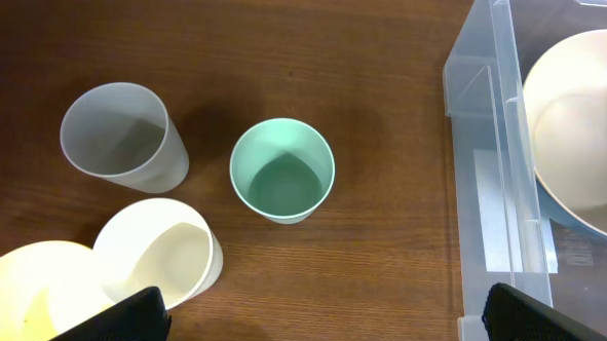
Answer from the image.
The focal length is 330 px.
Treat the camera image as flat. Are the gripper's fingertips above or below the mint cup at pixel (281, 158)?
Below.
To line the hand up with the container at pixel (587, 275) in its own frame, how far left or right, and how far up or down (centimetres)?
Right by 25.2cm, down by 14.7cm.
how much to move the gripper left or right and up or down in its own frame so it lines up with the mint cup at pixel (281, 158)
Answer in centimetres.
Left by 4.5cm, down by 4.3cm.
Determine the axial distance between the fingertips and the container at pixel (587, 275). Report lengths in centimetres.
18.0cm.
